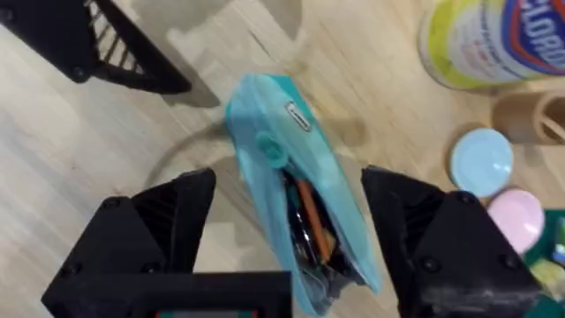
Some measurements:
> Compared with the surface at (520,238), is the bag at (300,203) closer to the camera? (yes/no)
yes
> Let me know whether the surface at (208,159) is farther from the camera than 80 cm. (yes/no)
no
> Please report the distance between the lens and the surface at (122,121). Answer in centimeters. Round it.
32
> what is distance of the surface at (11,204) to the camera
Answer in centimeters. Round it.
31
> How far is the surface at (249,111) from me, looking through this camera (centimeters)? Round it.
28
> Is the surface at (269,95) nearer than 60 cm to the camera or not? (yes/no)
yes
> I want to know how far the surface at (269,95) is from the surface at (11,204). Answer in centimeters. Round it.
27
